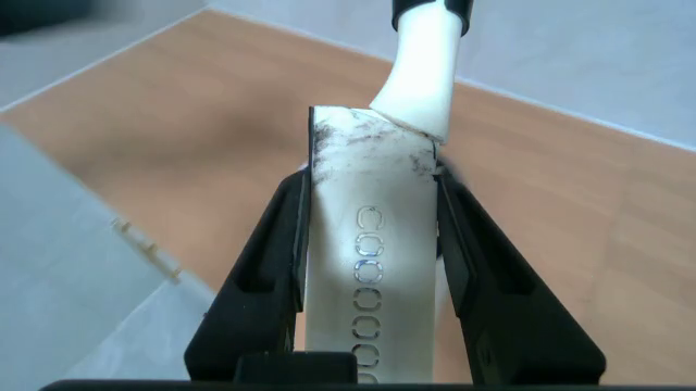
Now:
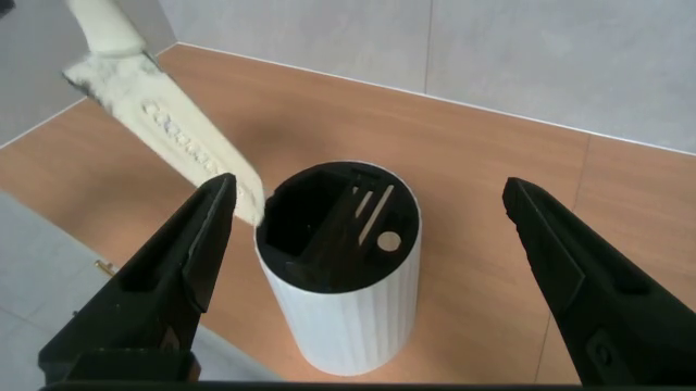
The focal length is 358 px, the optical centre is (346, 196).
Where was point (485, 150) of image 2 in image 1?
[524, 144]
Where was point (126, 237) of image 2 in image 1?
[145, 199]
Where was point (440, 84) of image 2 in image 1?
[483, 69]
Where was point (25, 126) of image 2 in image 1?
[51, 78]
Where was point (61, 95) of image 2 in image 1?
[89, 49]
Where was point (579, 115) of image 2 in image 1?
[632, 115]
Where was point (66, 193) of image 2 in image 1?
[88, 150]
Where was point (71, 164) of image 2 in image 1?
[94, 121]
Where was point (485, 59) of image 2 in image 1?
[536, 45]
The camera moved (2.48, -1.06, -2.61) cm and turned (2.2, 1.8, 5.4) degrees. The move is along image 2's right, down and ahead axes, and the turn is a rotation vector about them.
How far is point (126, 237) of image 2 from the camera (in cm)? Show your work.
In image 1: (145, 199)
Lens distortion: small
With the camera's turn undone = (145, 199) rotated by (-2.2, -1.8, -5.4) degrees = (131, 233)
Parallax in x = 131 - 126 = 5 px, too small to triangulate
Estimated depth ≈ 61.3 cm
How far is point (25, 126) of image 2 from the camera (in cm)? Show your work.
In image 1: (51, 78)
Lens distortion: small
With the camera's turn undone = (51, 78) rotated by (-2.2, -1.8, -5.4) degrees = (25, 119)
Parallax in y = 119 - 126 = -7 px, too small to triangulate
Estimated depth ≈ 81.5 cm
